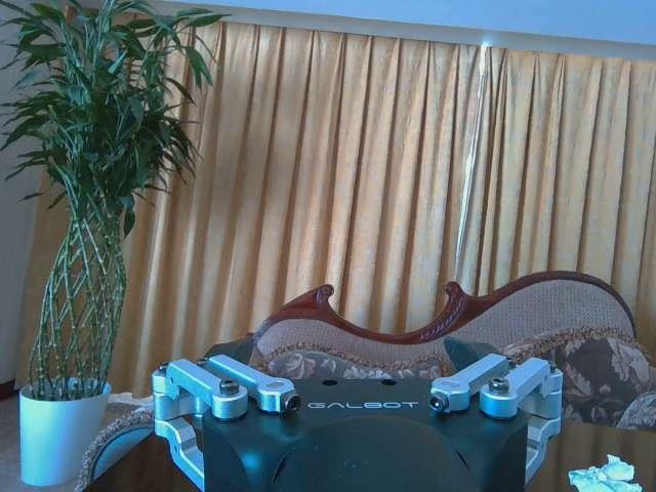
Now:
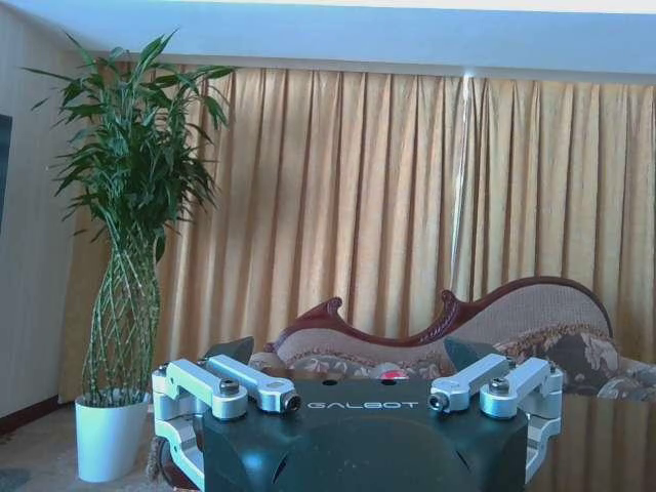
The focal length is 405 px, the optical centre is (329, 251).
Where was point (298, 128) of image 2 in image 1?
[294, 95]
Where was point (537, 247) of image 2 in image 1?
[551, 240]
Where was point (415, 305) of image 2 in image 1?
[415, 298]
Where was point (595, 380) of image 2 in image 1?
[623, 393]
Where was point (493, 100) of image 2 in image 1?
[512, 74]
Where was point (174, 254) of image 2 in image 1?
[149, 229]
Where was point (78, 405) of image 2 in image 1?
[22, 397]
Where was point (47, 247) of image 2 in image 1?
[4, 215]
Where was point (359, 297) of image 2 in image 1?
[353, 287]
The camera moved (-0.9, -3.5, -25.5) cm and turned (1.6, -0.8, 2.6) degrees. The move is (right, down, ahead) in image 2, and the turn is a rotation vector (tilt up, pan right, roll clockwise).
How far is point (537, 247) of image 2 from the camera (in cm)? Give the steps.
Same point in image 1: (551, 240)
Lens distortion: small
Corrected for the turn = (551, 240) rotated by (-1.6, 0.8, -2.6) degrees = (558, 241)
Shift in x = 558 - 537 = 21 px
Pixels from centre = 558 - 329 = 229 px
Depth = (focal length · move right - pixels from centre · move ahead) / shift = (405 · (-0.9) - 229 · (-25.5)) / 21 = (-364.5 - (-5839.5)) / 21 = 5475 / 21 = 260.7 cm
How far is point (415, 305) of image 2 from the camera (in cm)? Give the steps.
Same point in image 1: (415, 298)
Lens distortion: small
Corrected for the turn = (415, 298) rotated by (-1.6, 0.8, -2.6) degrees = (424, 306)
Shift in x = 424 - 415 = 9 px, too small to triangulate
Estimated depth ≈ 253.8 cm
